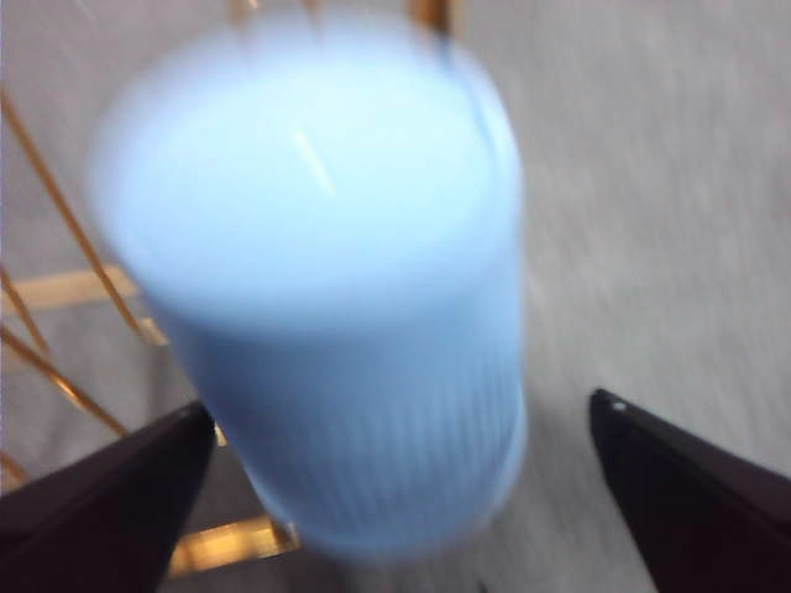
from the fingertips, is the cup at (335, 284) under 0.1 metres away Yes.
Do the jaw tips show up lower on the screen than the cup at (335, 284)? Yes.
